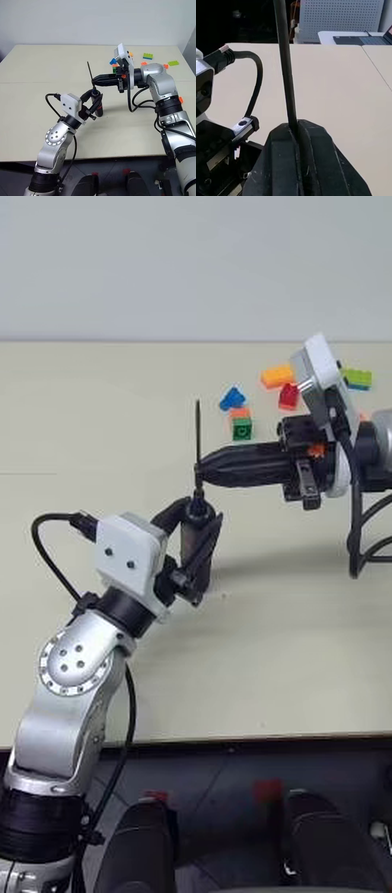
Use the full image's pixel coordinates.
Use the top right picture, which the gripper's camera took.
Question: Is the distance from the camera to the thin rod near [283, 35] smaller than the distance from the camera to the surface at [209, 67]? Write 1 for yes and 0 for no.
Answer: 1

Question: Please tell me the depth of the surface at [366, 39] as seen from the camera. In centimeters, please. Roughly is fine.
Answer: roughly 112 centimeters

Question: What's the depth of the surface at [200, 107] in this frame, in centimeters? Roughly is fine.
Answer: roughly 16 centimeters

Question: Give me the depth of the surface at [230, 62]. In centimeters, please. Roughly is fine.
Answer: roughly 18 centimeters

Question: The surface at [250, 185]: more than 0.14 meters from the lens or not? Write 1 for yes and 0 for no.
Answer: 0

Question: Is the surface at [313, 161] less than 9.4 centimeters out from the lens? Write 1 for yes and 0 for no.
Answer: 1

